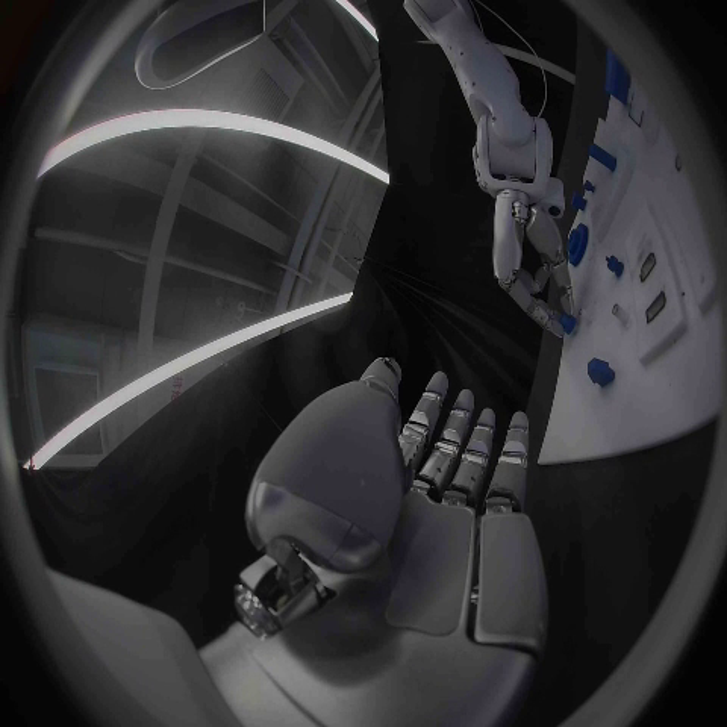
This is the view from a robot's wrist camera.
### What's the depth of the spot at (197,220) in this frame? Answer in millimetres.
Maybe 1381 mm.

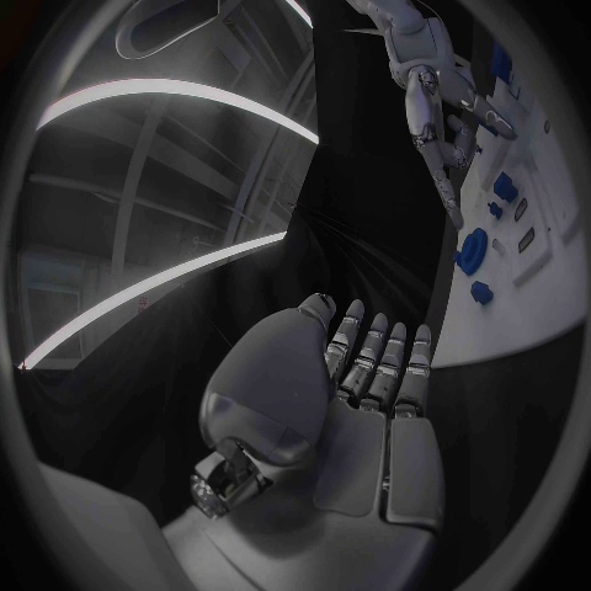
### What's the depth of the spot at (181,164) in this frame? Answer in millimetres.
Maybe 1530 mm.

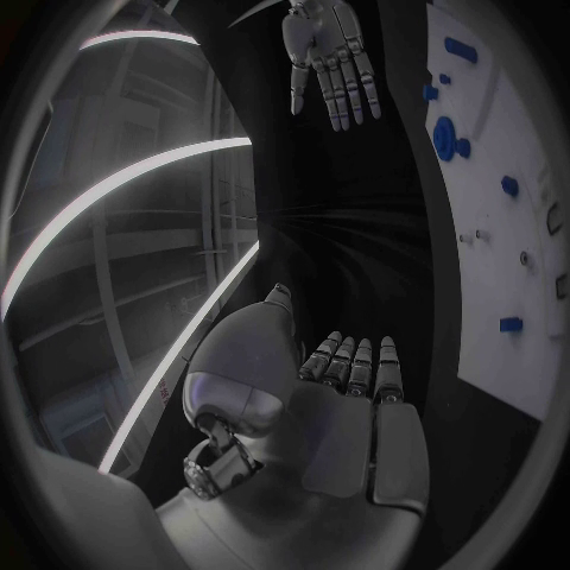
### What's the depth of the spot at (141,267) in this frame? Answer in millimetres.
Maybe 1555 mm.

